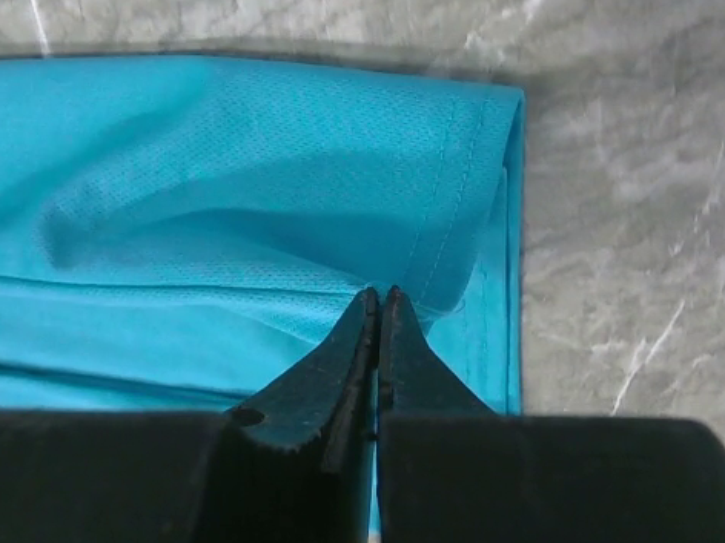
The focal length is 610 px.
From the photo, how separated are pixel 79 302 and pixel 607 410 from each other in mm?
220

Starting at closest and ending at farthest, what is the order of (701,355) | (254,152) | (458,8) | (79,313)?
(458,8)
(254,152)
(701,355)
(79,313)

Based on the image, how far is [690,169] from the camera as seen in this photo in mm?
179

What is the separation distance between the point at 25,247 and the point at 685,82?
0.238 m

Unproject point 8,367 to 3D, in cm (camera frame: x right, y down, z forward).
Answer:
(-16.7, 4.5, 29.9)

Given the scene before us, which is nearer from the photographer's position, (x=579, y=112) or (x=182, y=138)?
(x=579, y=112)

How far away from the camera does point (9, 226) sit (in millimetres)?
237

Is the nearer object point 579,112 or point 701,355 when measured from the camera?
point 579,112

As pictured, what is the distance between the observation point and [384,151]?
0.180 meters

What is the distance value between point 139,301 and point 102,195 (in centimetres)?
4.2

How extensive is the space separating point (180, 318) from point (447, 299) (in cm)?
11.4

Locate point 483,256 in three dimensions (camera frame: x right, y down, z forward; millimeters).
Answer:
(42, -5, 207)

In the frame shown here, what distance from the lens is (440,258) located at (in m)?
0.181

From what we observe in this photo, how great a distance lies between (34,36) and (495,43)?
15.6cm

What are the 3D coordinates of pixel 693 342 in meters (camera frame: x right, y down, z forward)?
(0.123, 0.027, 0.218)

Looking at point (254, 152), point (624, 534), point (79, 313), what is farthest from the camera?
point (79, 313)

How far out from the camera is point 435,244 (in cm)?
18.1

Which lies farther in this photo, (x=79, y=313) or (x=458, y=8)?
(x=79, y=313)

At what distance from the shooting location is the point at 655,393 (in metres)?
0.237

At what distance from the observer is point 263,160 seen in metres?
0.193

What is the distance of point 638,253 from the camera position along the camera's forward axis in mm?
202

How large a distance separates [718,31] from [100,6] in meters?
0.188

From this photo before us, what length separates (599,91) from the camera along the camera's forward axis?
0.172 m
